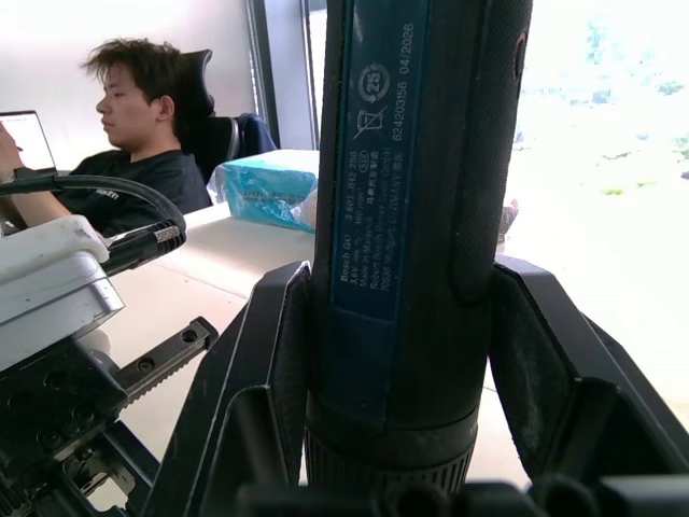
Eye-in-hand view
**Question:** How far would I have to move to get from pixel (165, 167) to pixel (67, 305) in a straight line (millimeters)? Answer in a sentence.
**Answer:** From pixel (165, 167) to pixel (67, 305) it is 942 millimeters.

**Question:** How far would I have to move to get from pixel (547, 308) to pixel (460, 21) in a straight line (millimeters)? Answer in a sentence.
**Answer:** From pixel (547, 308) to pixel (460, 21) it is 46 millimeters.

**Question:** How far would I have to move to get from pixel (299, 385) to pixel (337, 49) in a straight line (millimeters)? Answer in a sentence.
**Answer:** From pixel (299, 385) to pixel (337, 49) it is 58 millimeters.

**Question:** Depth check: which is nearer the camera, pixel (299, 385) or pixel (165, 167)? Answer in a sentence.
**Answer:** When pixel (299, 385) and pixel (165, 167) are compared by distance to the camera, the closer is pixel (299, 385).

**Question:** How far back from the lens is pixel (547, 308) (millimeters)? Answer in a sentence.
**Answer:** Along the camera's viewing axis, pixel (547, 308) is 68 millimeters out.

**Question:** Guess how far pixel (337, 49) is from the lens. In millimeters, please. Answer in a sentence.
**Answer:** The camera's distance to pixel (337, 49) comes out to 68 millimeters.

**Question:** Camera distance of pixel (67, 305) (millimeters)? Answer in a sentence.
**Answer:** The image puts pixel (67, 305) at a depth of 109 millimeters.

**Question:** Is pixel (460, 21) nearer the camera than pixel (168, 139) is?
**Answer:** yes

